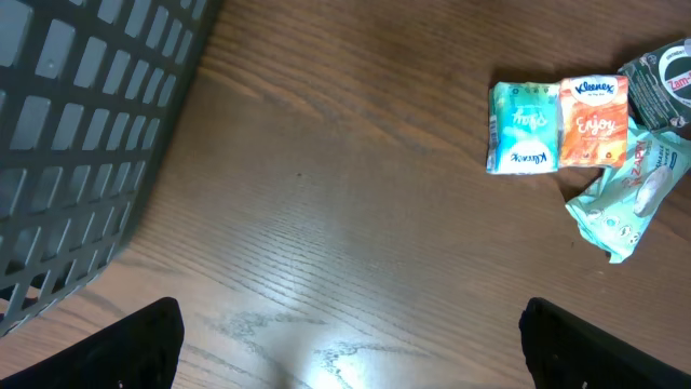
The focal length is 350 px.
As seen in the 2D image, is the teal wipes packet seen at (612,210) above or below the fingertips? above
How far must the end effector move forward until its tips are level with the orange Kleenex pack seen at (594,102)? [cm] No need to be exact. 21 cm
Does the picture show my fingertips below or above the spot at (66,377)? above
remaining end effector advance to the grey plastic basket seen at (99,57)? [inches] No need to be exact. 5 in
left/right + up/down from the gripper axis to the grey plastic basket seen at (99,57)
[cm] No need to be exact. left 13 cm and up 6 cm
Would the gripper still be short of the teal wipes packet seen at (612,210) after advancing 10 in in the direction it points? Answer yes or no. no
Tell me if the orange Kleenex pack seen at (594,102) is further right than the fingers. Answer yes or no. yes
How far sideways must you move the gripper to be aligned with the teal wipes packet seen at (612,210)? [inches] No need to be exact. right 8 in
